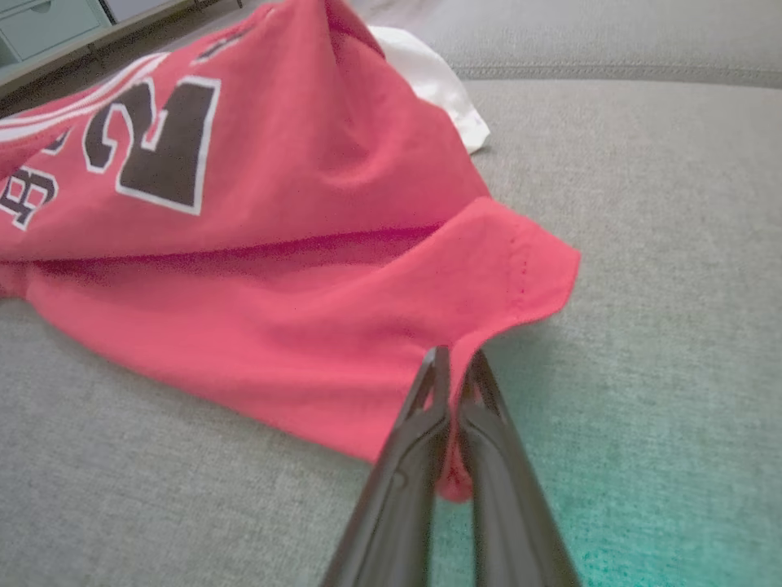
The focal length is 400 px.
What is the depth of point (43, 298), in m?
0.156
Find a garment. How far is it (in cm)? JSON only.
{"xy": [232, 213], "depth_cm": 13.1}
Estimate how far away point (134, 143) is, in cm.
13.8
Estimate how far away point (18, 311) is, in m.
0.168
